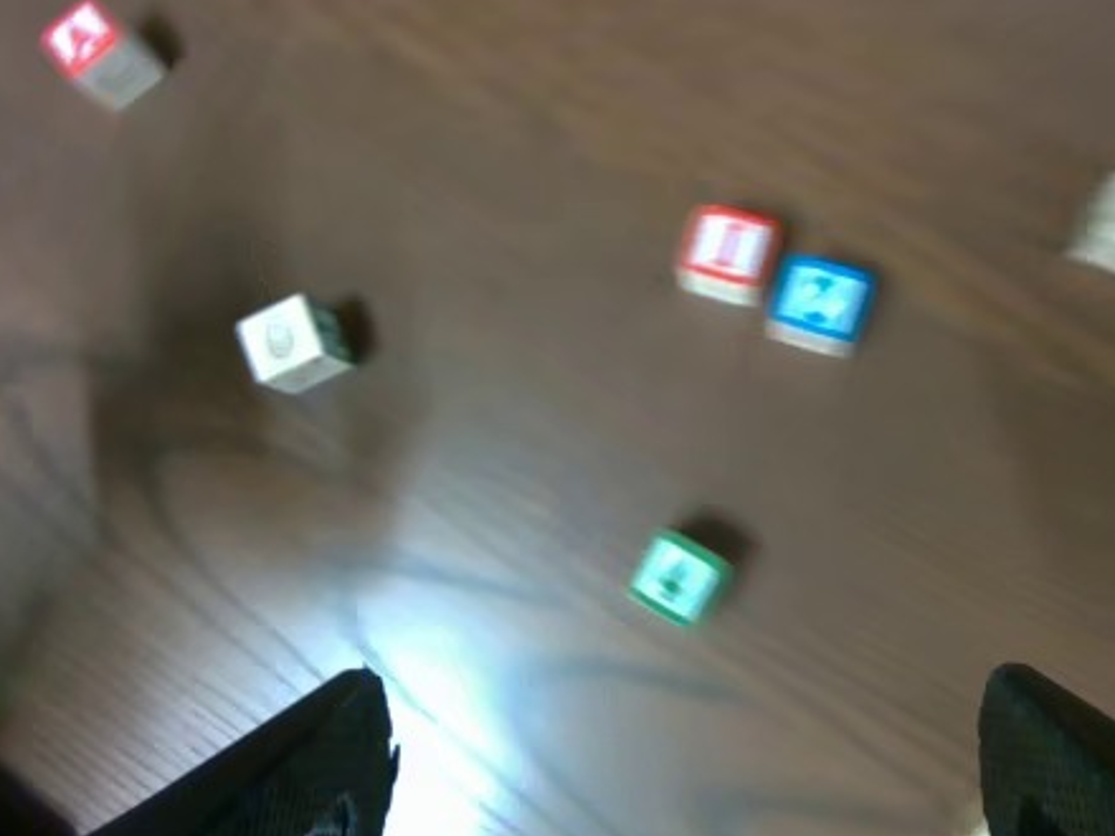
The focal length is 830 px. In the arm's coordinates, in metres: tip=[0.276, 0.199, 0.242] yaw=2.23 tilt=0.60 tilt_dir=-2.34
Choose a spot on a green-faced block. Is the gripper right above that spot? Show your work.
Green-faced block: pixel (677, 581)
Where the gripper would land: (732, 612)
Gap right in the image ≈ -0.020 m
Gap up in the image ≈ 0.013 m
Image right, in the arm's axes = (cos(yaw), sin(yaw)) = (cos(2.23), sin(2.23)) = (-0.612, 0.790)
Image up, in the arm's axes = (-sin(yaw), cos(yaw)) = (-0.790, -0.612)
Move = gap right × image right + gap up × image up = -0.020 × (-0.612, 0.790) + 0.013 × (-0.790, -0.612) = (0.002, -0.024) m
Goal = tip + move = (0.276, 0.199) + (0.002, -0.024) = (0.278, 0.175) m
Distance to move = √(0.002² + (-0.024)²) = 0.024 m
Lined up (within 0.02 m)? 0.024 ≥ 0.02, so no
